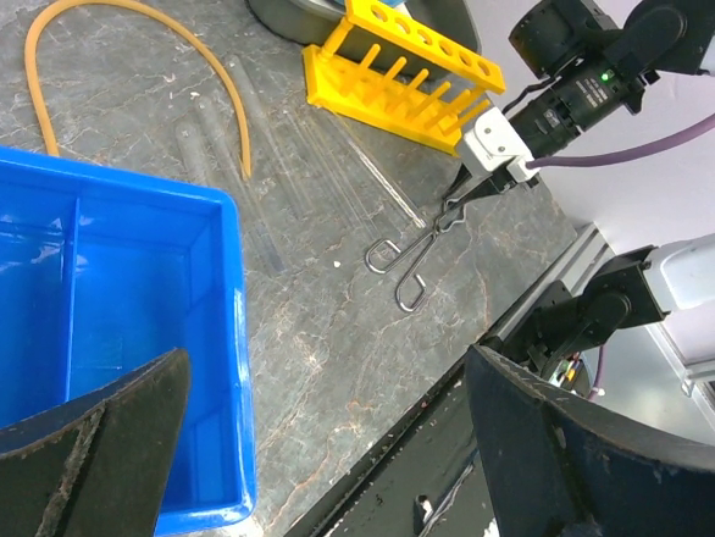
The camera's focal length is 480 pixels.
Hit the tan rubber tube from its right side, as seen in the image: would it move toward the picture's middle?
No.
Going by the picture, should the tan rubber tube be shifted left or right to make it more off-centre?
Left.
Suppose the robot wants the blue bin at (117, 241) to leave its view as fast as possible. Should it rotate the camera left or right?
Right.
